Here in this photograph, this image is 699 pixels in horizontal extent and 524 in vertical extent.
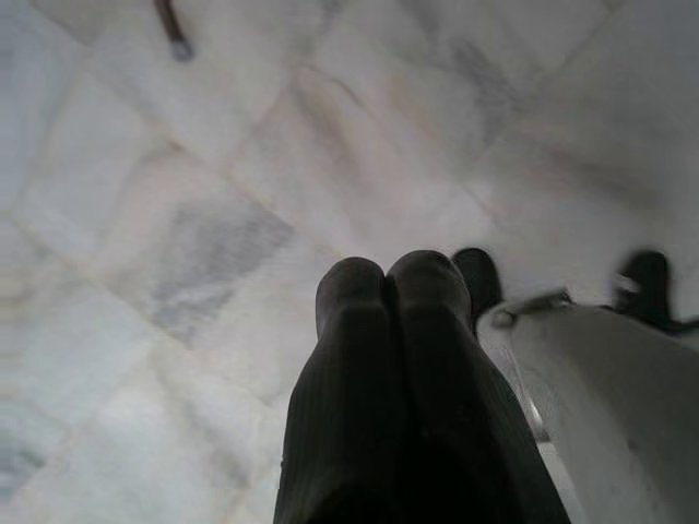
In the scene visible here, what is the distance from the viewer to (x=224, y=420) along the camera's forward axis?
68.6 centimetres

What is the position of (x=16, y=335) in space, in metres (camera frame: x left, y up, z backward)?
(0.527, -0.115, -0.701)

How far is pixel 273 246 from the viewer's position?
64.5cm

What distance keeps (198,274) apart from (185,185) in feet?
0.433

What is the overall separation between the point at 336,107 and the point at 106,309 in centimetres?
46.1

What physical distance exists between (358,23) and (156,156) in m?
0.347

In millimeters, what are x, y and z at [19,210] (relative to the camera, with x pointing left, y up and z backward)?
(510, 80, -683)

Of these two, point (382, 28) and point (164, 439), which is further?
point (164, 439)

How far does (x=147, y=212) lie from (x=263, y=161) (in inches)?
7.47

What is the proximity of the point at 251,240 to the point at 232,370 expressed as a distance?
0.659 ft

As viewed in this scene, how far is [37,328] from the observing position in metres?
0.696

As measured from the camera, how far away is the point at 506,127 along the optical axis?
1.997 feet

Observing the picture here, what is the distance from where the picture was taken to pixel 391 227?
0.630 metres

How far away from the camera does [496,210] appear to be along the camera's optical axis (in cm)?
61.6

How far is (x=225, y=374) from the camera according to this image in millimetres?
678

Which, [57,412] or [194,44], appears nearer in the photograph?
[194,44]

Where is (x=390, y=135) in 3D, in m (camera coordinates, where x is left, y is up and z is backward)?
(-0.053, 0.176, -0.623)

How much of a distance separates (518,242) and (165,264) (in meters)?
0.510

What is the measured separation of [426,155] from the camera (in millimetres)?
620

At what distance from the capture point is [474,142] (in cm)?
61.3

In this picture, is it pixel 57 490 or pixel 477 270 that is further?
pixel 57 490
